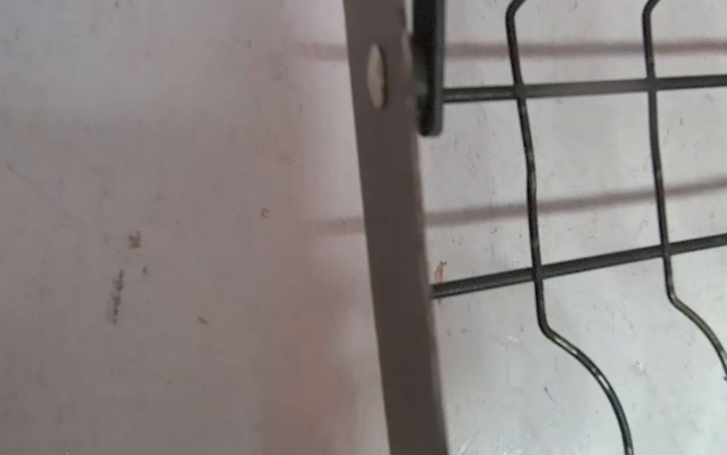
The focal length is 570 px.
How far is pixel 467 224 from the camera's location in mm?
136

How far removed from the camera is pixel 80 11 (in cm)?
13.4

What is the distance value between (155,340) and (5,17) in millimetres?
67

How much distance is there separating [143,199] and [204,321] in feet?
0.089

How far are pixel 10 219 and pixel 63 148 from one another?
16mm

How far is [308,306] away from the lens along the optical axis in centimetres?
13.6

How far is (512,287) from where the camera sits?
0.447 feet

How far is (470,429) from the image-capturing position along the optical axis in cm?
13.7

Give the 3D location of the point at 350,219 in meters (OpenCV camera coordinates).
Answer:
(-0.002, -0.002, 0.137)

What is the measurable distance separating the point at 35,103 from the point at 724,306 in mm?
166

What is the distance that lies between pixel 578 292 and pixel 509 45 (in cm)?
6.0

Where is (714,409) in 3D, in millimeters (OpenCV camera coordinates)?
(95, 47, 136)

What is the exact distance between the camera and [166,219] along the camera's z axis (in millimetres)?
134

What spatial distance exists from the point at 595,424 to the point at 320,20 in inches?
4.53

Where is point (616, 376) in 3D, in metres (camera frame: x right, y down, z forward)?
(0.066, 0.036, 0.136)

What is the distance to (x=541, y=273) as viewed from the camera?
135 mm

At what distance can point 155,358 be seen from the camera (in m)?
0.133

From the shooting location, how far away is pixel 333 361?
136mm
